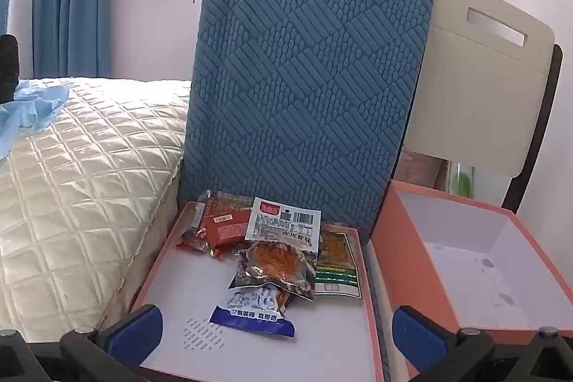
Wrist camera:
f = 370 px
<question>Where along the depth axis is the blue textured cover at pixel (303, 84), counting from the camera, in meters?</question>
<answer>Around 0.549 meters.</answer>
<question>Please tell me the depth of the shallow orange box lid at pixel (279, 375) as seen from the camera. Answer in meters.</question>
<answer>0.423 meters from the camera.</answer>
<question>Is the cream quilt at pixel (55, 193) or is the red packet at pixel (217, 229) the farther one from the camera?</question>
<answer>The red packet is further.</answer>
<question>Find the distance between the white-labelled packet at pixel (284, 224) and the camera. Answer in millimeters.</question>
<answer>I'd estimate 605 millimeters.</answer>
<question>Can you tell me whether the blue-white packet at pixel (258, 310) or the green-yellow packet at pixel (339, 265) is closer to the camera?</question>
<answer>That would be the blue-white packet.</answer>
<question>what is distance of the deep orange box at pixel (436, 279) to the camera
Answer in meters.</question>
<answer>Estimated at 0.416 meters.</answer>
